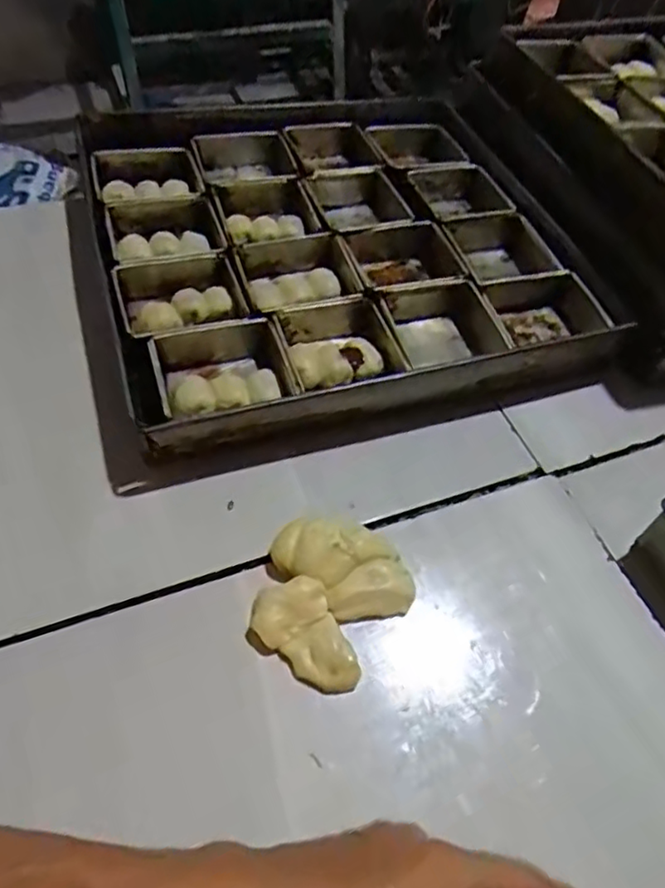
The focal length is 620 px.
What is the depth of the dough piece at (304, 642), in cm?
42.6
